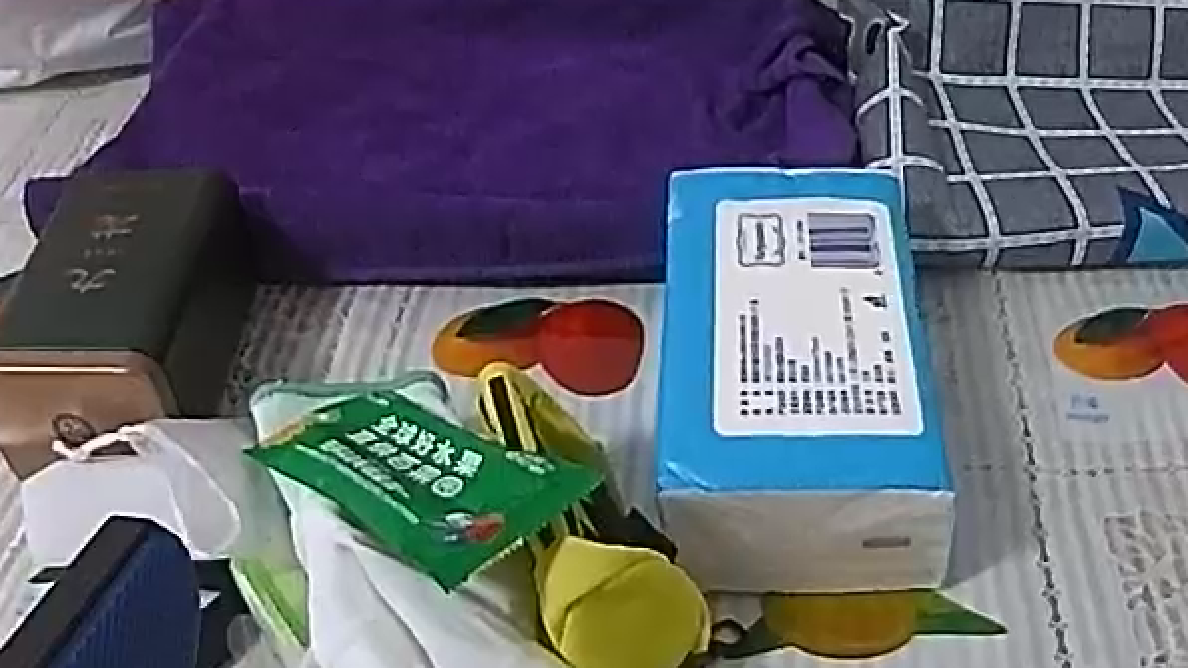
Input: If this photo were mirrored by mistake, on which side of the blue tissue pack would the green packet at pixel (425,485) appear, left or right?
Output: Right.
Input: If the blue tissue pack were pushed a little toward the right edge of the frame, would it get farther from the centre?
Output: Yes.
